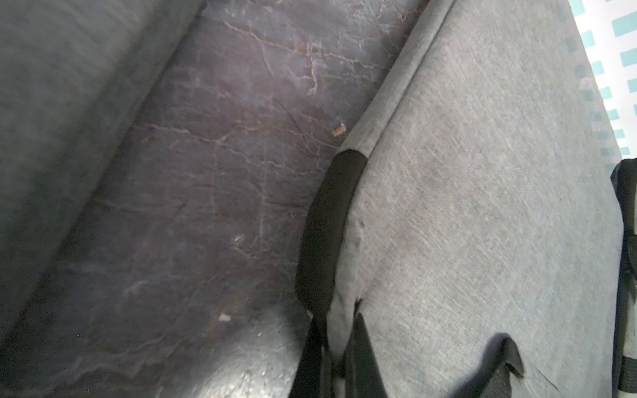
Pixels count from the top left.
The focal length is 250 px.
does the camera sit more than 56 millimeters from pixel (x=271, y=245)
yes

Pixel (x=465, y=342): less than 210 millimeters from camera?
yes

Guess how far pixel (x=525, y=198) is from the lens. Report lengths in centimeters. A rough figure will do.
15 centimeters

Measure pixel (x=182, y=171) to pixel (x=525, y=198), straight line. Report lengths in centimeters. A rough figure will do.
19 centimeters

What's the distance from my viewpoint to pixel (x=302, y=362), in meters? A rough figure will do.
0.07 meters

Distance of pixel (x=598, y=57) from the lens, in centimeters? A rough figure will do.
37 centimeters

